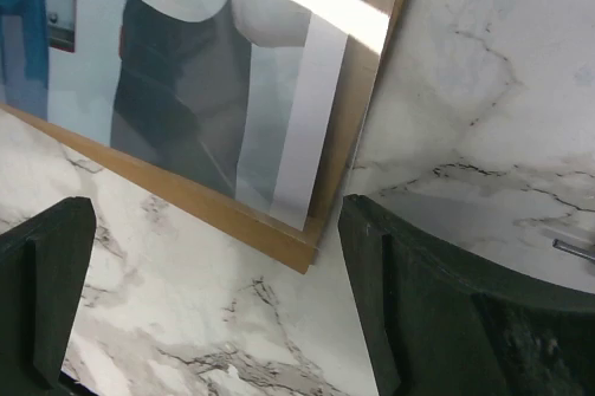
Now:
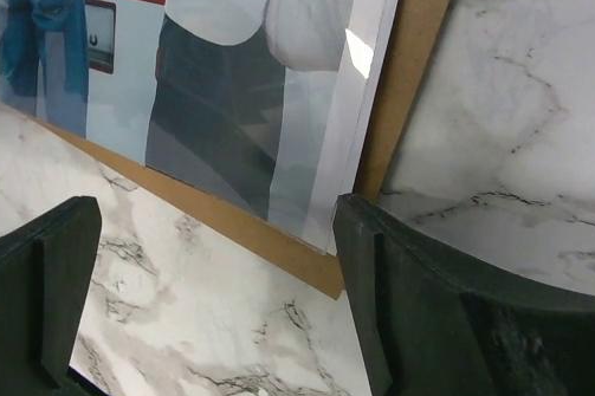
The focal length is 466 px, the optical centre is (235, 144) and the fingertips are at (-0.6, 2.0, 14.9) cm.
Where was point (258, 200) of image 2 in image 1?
[225, 180]
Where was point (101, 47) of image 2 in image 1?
[61, 25]
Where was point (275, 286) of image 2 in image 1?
[243, 264]
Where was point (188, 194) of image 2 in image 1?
[155, 175]
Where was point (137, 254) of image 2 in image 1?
[104, 237]
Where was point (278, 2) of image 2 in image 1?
out of view
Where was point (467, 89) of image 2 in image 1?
[429, 63]
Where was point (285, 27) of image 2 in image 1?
[251, 3]
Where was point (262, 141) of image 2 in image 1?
[228, 119]
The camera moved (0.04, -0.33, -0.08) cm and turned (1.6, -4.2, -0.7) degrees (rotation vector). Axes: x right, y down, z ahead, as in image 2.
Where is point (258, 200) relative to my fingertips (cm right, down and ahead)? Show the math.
In image 1: (225, 180)
Lens distortion: small
With the camera's turn undone = (225, 180) rotated by (-1.6, 4.2, 0.7) degrees = (259, 193)
Shift in y = 193 - 200 = -7 px, too small to triangulate
Estimated depth ≈ 18.3 cm
Right of the camera = (x - centre x) · depth / focal length = (258 - 235) · 18.3 / 466 = 0.9 cm
Down from the camera = (y - centre y) · depth / focal length = (200 - 144) · 18.3 / 466 = 2.2 cm
Offset = (right, down, depth) - fingertips = (0.9, 2.2, 18.3) - (-0.6, 2.0, 14.9) = (1.5, 0.2, 3.4) cm
Would the fingertips close on that exact spot? no
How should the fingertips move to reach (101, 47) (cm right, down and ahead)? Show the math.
In image 1: (61, 25)
Lens distortion: small
With the camera's turn undone = (61, 25) rotated by (-1.6, 4.2, 0.7) degrees = (101, 40)
Shift in y = 40 - 47 = -7 px, too small to triangulate
Estimated depth ≈ 21.2 cm
Right of the camera = (x - centre x) · depth / focal length = (101 - 235) · 21.2 / 466 = -6.1 cm
Down from the camera = (y - centre y) · depth / focal length = (47 - 144) · 21.2 / 466 = -4.4 cm
Offset = (right, down, depth) - fingertips = (-6.1, -4.4, 21.2) - (-0.6, 2.0, 14.9) = (-5.5, -6.4, 6.3) cm
Would the fingertips close on that exact spot? no
